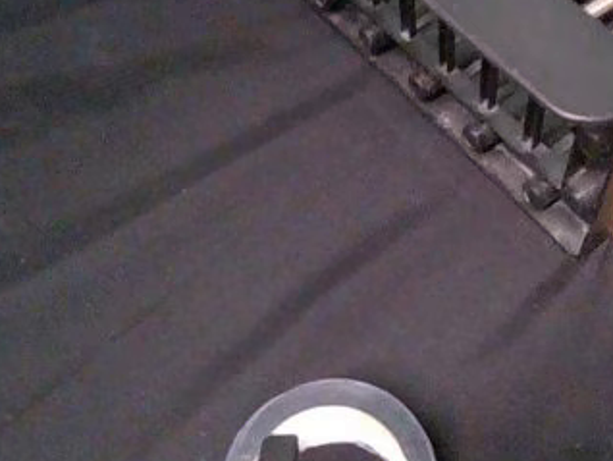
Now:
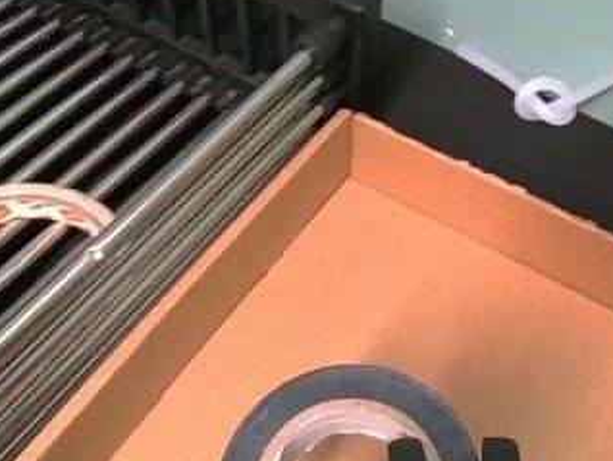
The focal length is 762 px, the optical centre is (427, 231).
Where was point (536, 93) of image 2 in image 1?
out of view
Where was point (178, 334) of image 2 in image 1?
out of view
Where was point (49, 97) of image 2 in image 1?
out of view
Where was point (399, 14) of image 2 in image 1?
out of view
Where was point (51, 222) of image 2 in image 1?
out of view
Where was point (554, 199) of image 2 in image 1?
out of view
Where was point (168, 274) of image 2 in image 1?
out of view
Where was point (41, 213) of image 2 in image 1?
out of view
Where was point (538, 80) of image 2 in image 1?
out of view
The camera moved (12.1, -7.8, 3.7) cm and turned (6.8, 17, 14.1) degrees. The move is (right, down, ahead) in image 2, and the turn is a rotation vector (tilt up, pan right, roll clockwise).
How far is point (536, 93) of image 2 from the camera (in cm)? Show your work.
Match in image 1: out of view, so can't triangulate
Depth ≈ 37.5 cm
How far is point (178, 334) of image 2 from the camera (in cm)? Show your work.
Match in image 1: out of view, so can't triangulate
Depth ≈ 26.8 cm
